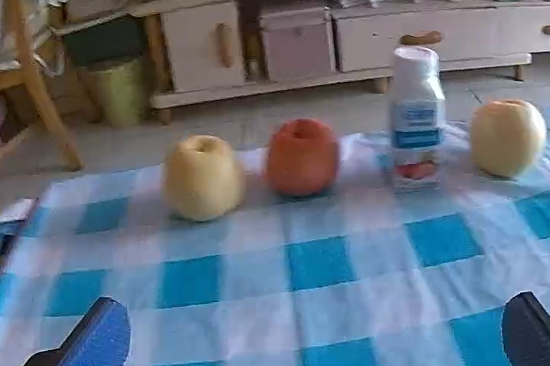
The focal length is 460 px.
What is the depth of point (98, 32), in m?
1.38
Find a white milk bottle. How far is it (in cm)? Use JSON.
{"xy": [419, 103], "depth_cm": 39.0}
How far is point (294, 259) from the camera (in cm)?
38.5
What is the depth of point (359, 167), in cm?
48.5
